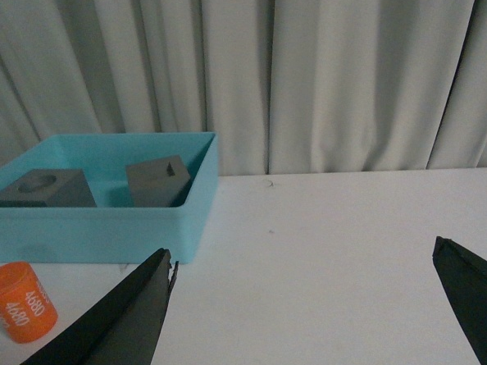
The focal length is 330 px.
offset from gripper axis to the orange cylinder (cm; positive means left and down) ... [+25.6, +22.5]
